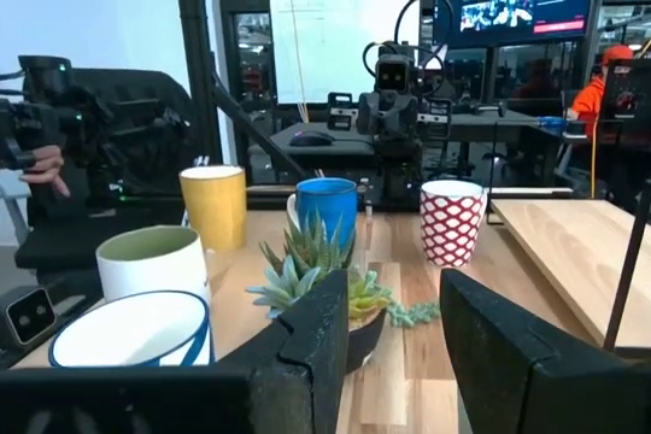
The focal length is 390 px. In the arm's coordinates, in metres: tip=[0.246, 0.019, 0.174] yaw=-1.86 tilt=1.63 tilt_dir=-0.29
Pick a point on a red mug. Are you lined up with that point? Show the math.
Red mug: at (452, 205)
Where the gripper would land, going straight down: below the image
Error right in the image ≈ 0.104 m
Error up in the image ≈ 0.379 m
Image right, in the arm's axes = (cos(yaw), sin(yaw)) = (cos(-1.86), sin(-1.86)) = (-0.285, -0.958)
Image up, in the arm's axes = (-sin(yaw), cos(yaw)) = (0.958, -0.285)
Move = error right × image right + error up × image up = 0.104 × (-0.285, -0.958) + 0.379 × (0.958, -0.285) = (0.333, -0.208) m
Goal = tip + move = (0.246, 0.019) + (0.333, -0.208) = (0.579, -0.189) m
Distance to move = √(0.333² + (-0.208)²) = 0.393 m
Lined up (within 0.02 m)? 0.393 ≥ 0.02, so no
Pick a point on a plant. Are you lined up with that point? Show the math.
Plant: at (286, 288)
Where the gripper would land, going straight down: below the image
Error right in the image ≈ -0.071 m
Error up in the image ≈ 0.183 m
Image right, in the arm's axes = (cos(yaw), sin(yaw)) = (cos(-1.86), sin(-1.86)) = (-0.285, -0.958)
Image up, in the arm's axes = (-sin(yaw), cos(yaw)) = (0.958, -0.285)
Move = error right × image right + error up × image up = -0.071 × (-0.285, -0.958) + 0.183 × (0.958, -0.285) = (0.196, 0.016) m
Goal = tip + move = (0.246, 0.019) + (0.196, 0.016) = (0.442, 0.035) m
Distance to move = √(0.196² + 0.016²) = 0.197 m
Lined up (within 0.02 m)? 0.197 ≥ 0.02, so no
